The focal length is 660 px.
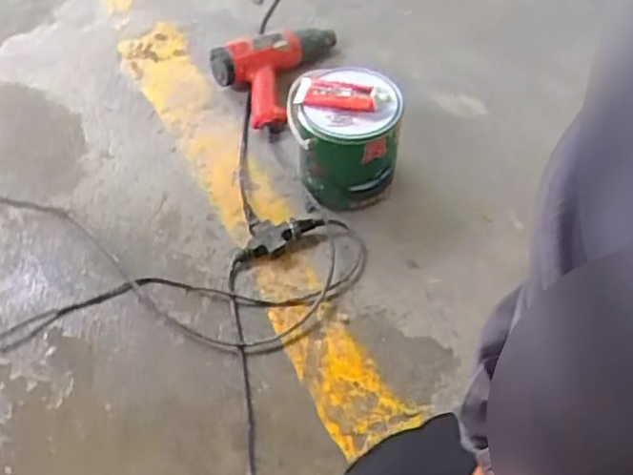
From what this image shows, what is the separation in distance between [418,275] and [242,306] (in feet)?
0.897

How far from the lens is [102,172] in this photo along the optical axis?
45.50 inches

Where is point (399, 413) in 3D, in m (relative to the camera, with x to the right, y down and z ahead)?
(0.110, 0.231, 0.873)

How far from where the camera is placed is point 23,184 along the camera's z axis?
3.726 ft

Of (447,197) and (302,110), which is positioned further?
(447,197)

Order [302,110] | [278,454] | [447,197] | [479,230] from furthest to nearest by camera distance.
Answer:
1. [447,197]
2. [479,230]
3. [302,110]
4. [278,454]

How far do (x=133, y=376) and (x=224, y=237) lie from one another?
0.864ft

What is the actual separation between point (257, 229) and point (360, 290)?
0.602 ft

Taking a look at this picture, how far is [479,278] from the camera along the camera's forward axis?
1009mm

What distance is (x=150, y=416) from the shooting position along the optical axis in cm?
86.7

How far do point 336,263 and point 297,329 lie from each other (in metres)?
0.125

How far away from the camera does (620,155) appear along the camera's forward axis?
26.9 cm

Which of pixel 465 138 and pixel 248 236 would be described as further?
pixel 465 138

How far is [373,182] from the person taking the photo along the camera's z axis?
3.414 ft

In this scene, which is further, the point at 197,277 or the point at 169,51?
the point at 169,51

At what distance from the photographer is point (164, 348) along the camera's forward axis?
36.39 inches

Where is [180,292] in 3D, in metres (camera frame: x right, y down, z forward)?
(-0.203, 0.082, 0.993)

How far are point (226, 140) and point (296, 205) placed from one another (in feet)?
0.644

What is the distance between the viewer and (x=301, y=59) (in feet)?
4.169

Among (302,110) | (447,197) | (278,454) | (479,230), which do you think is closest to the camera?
(278,454)

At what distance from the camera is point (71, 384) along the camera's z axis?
0.888 meters

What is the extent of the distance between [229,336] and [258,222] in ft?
0.623

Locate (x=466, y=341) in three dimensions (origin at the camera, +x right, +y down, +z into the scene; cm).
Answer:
(21.5, 14.9, 95.1)
